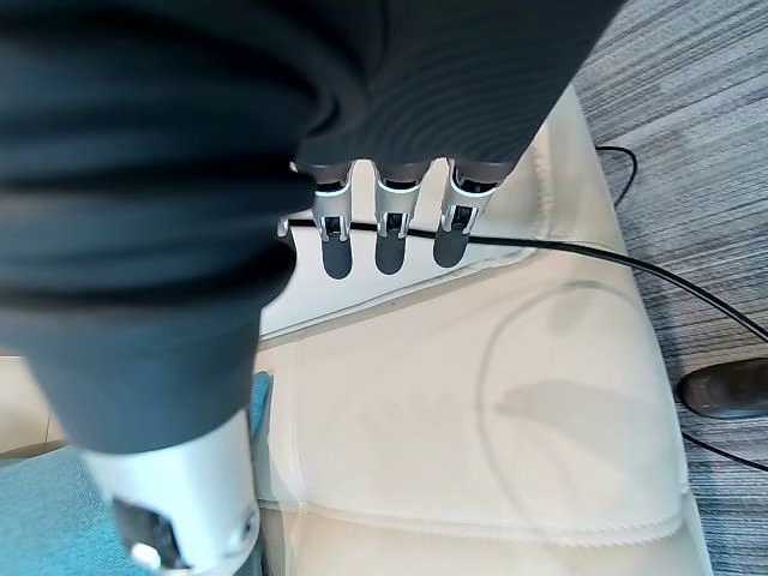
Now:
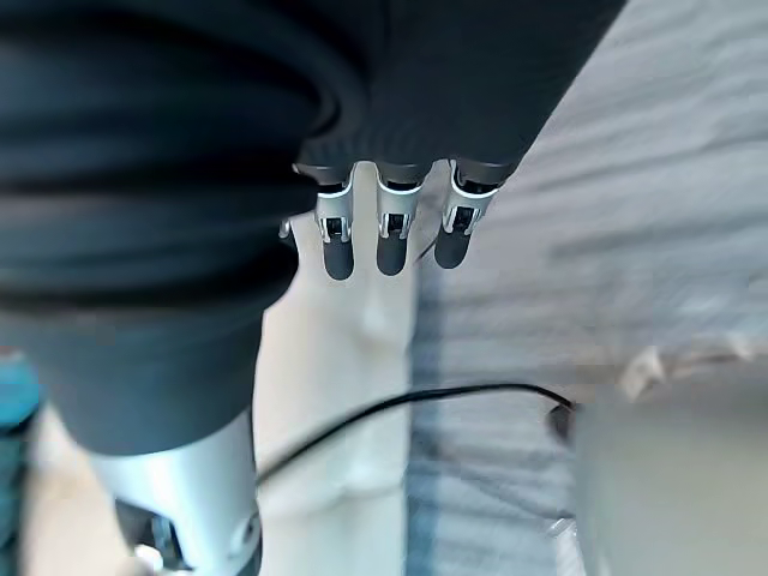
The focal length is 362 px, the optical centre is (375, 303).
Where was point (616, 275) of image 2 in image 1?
out of view
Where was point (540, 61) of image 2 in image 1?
on the gripper
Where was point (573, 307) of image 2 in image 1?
out of view
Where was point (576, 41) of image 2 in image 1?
on the gripper
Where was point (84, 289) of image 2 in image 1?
on the gripper
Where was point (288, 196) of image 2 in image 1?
on the gripper
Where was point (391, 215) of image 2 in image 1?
on the gripper
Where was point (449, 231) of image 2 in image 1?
on the gripper
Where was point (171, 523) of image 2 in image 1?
on the gripper
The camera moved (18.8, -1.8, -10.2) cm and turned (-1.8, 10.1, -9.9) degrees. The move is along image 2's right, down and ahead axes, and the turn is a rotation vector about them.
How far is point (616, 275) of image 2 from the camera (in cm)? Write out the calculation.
Same point in image 1: out of view, so can't triangulate
Depth by eye ≈ 56.7 cm
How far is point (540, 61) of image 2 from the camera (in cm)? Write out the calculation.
Same point in image 1: it moves with the camera, so can't triangulate
Depth by eye ≈ 6.7 cm
